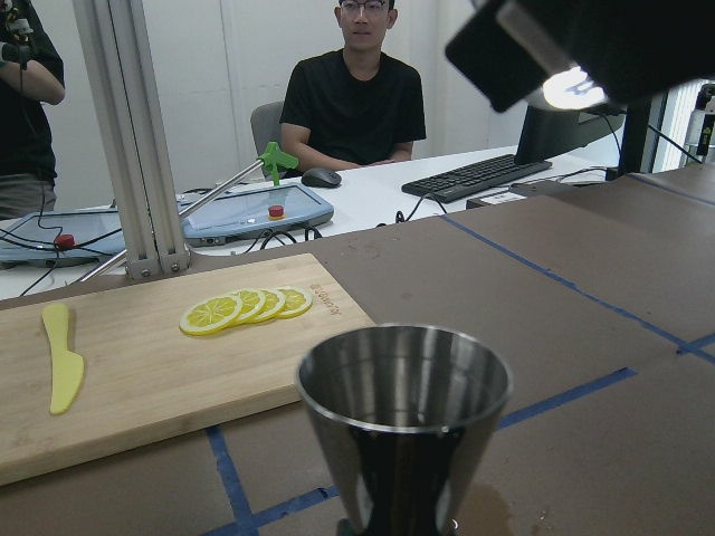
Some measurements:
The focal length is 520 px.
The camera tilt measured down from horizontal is 25 degrees.
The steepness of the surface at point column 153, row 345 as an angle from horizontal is 0 degrees.
